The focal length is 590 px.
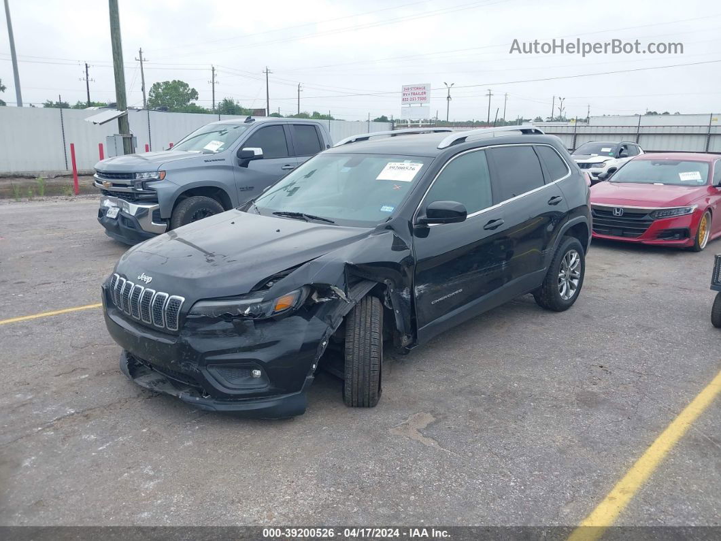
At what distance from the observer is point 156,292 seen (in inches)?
140

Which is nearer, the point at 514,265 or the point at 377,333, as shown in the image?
the point at 377,333

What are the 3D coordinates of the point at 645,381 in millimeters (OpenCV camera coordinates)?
(2118, 825, 4375)

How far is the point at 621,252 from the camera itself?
9281 millimetres

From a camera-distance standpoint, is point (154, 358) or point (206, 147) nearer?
point (154, 358)

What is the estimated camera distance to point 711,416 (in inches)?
150

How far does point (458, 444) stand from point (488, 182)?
2399 mm

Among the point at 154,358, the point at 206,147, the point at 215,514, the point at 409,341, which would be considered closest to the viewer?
the point at 215,514

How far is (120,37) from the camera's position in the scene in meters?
17.7

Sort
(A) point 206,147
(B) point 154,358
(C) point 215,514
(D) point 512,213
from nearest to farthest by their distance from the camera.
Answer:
1. (C) point 215,514
2. (B) point 154,358
3. (D) point 512,213
4. (A) point 206,147

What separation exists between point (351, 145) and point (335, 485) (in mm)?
3352

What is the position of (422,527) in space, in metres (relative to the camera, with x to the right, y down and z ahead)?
(0.29, 1.20, 2.74)

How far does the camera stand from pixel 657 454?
3.36 meters

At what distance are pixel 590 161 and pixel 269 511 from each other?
1676cm

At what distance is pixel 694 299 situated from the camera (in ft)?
21.6

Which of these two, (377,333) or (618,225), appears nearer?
(377,333)

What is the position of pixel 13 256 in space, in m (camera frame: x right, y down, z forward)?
(-4.80, -0.19, 8.13)

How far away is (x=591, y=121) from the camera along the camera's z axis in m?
54.2

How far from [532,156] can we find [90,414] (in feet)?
14.4

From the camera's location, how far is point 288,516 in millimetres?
2809

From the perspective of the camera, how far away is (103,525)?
2734 mm

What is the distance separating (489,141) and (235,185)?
4.73m

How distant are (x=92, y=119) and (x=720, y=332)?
49.2 ft
